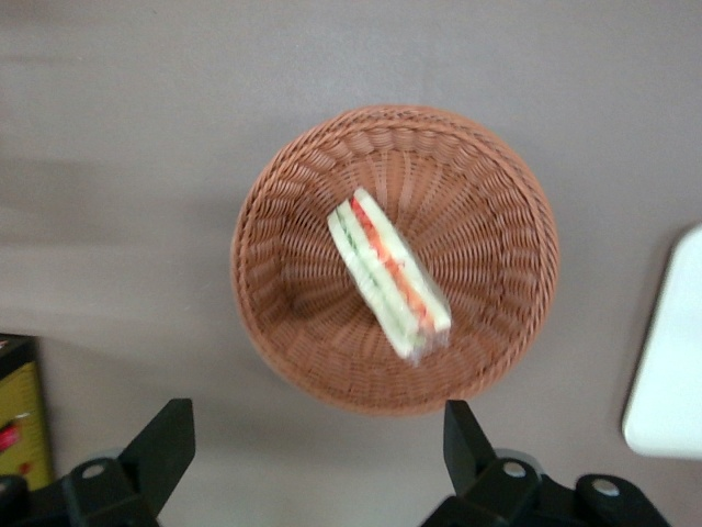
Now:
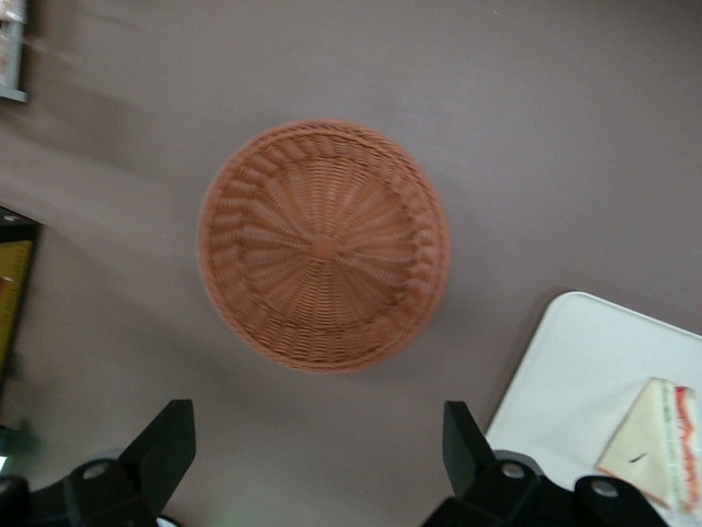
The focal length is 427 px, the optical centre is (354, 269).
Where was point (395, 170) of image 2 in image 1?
[458, 148]
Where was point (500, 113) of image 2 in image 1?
[568, 32]
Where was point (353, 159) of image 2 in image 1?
[398, 149]
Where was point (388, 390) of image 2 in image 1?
[503, 399]
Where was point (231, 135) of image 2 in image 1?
[232, 163]
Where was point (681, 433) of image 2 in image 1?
out of view
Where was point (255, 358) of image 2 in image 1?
[338, 411]
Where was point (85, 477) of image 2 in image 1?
on the gripper
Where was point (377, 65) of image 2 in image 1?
[393, 16]
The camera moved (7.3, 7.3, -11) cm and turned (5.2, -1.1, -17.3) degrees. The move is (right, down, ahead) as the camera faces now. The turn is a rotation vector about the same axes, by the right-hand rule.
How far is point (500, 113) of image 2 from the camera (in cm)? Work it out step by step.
Match in image 1: (568, 32)
Lens distortion: small
Corrected for the turn = (568, 32) rotated by (-5.2, 1.1, 17.3) degrees = (624, 150)
Parallax in x = 624 − 500 = 124 px
Pixels from centre = 624 − 354 = 270 px
Depth = (focal length × move right − pixels from centre × move ahead) ÷ parallax = (427 × 7.3 − 270 × (-11)) ÷ 124 = (3117.1 − (-2970)) ÷ 124 = 6087.1 ÷ 124 = 49.1 cm
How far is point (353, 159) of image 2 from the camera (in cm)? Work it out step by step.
Match in image 1: (398, 149)
Lens distortion: small
Corrected for the turn = (398, 149) rotated by (-5.2, 1.1, 17.3) degrees = (433, 208)
Parallax in x = 433 − 353 = 80 px
Pixels from centre = 433 − 354 = 79 px
Depth = (focal length × move right − pixels from centre × move ahead) ÷ parallax = (427 × 7.3 − 79 × (-11)) ÷ 80 = (3117.1 − (-869)) ÷ 80 = 3986.1 ÷ 80 = 49.8 cm
